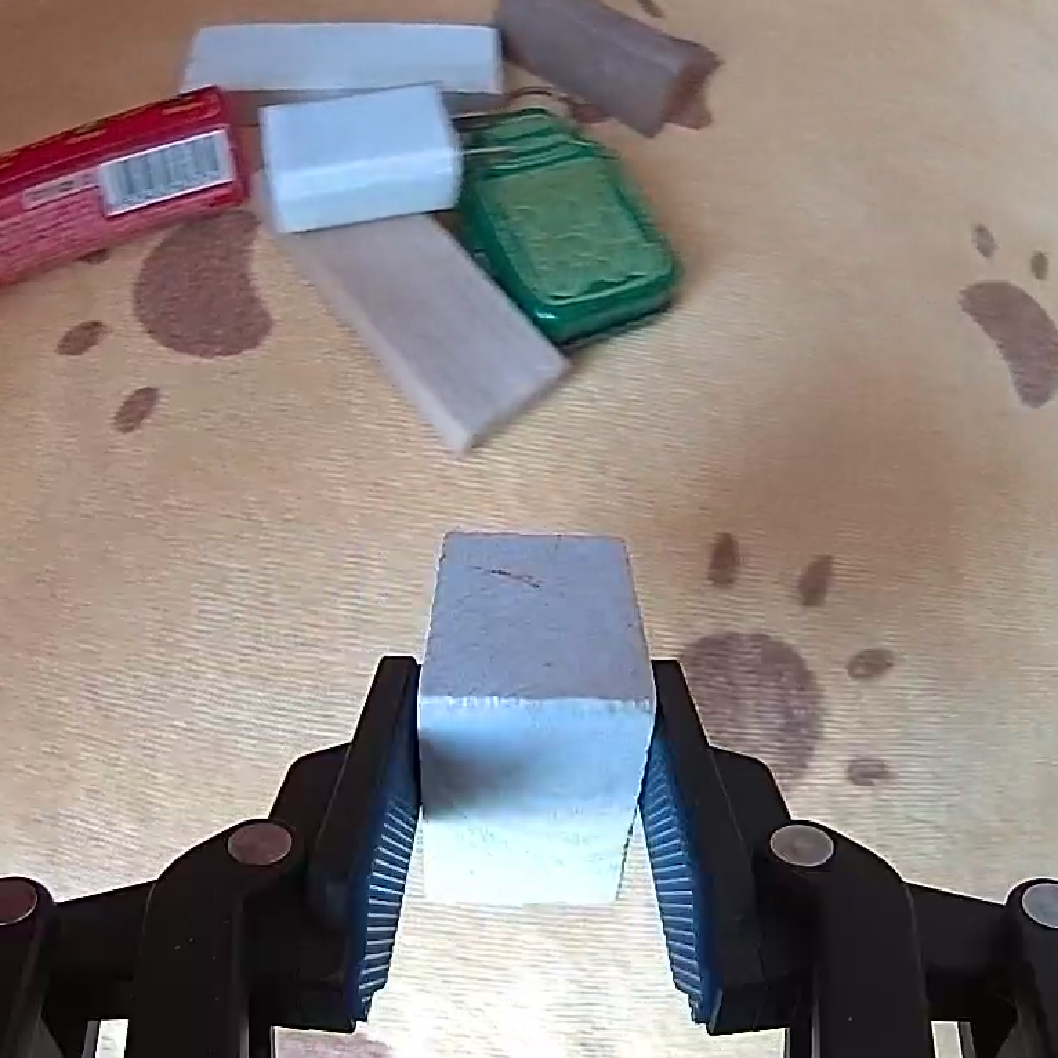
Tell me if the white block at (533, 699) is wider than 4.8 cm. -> nope
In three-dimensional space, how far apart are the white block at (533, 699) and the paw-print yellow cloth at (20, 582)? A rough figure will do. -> 13 cm
